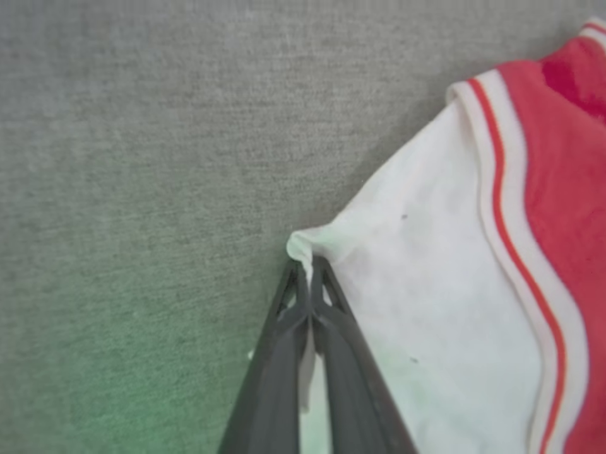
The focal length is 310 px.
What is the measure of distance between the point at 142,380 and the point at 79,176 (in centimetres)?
6.1

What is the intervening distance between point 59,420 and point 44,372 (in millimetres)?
15

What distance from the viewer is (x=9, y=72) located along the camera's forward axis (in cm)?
8.1

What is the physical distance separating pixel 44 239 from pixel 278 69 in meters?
0.083

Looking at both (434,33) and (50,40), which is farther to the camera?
(434,33)

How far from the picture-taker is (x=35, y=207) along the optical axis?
84 millimetres

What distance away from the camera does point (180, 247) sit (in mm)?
92

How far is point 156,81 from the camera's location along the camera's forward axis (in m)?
0.089

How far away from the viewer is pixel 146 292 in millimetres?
90

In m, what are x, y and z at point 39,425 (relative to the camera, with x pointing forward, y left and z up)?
(0.087, 0.075, -0.056)

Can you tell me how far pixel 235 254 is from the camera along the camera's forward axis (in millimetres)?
95

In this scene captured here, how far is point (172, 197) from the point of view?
9.1cm

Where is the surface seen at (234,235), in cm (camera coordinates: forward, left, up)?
(9.5, 2.1, -0.3)

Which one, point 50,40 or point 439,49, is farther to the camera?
point 439,49

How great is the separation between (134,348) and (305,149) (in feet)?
0.254

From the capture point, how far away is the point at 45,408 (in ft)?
0.285

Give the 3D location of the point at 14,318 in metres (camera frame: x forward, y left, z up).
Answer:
(0.084, 0.079, -0.025)

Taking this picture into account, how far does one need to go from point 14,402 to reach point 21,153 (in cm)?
6.9

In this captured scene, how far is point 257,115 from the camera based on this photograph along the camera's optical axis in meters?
0.095

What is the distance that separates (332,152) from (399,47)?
0.148ft
